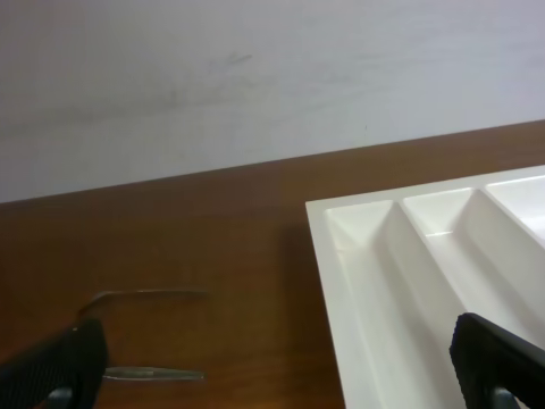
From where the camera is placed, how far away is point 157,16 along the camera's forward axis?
20.59 inches

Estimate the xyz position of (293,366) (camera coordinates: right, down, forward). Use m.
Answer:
(0.017, 0.130, 0.294)

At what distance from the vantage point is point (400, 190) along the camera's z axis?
1.286 ft

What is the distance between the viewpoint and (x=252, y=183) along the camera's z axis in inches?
22.64

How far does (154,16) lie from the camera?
0.523 m

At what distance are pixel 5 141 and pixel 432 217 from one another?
0.653 meters

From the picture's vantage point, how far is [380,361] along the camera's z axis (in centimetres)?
28.7

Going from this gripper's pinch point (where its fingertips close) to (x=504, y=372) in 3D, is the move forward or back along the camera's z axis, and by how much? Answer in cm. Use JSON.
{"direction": "back", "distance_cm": 2.2}

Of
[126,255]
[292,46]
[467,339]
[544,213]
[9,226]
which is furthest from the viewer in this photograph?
[9,226]

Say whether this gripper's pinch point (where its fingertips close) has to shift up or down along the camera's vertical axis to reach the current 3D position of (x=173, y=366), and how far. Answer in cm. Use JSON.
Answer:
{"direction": "down", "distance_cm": 10.2}

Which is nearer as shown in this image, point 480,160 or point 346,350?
point 346,350

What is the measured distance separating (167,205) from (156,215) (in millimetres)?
29

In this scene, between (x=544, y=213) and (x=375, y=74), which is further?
(x=375, y=74)

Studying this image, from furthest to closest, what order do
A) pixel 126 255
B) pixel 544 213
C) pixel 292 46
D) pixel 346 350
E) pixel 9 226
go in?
pixel 9 226
pixel 292 46
pixel 126 255
pixel 544 213
pixel 346 350

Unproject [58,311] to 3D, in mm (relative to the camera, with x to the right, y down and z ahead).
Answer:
(-225, 113, 391)

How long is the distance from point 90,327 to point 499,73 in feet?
2.176

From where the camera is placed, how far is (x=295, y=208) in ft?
1.613

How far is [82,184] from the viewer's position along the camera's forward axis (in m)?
0.646

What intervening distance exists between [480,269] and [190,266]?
0.305 meters

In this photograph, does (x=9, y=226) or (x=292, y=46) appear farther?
(x=9, y=226)

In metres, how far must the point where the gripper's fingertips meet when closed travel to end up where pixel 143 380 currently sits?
0.258

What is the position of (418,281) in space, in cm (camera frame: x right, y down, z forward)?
(13.3, 7.0, 33.2)

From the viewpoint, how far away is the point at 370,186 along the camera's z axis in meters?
0.503

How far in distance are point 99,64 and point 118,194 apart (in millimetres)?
204

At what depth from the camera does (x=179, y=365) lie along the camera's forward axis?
1.020 ft

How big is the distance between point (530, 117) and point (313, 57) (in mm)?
379

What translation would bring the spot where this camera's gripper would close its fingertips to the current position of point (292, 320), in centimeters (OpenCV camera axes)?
(1.7, 7.2, 23.9)
